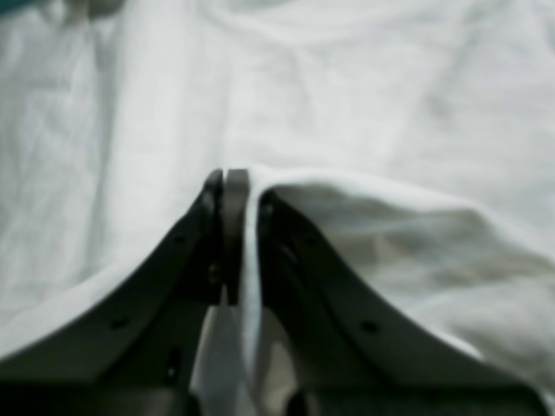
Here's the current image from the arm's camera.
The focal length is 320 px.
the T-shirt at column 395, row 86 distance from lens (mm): 154
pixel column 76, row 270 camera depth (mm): 158
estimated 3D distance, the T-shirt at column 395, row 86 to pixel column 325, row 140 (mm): 41
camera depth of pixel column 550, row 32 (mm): 148
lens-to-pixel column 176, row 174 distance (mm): 165
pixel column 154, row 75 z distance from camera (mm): 194
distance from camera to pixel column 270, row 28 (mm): 185
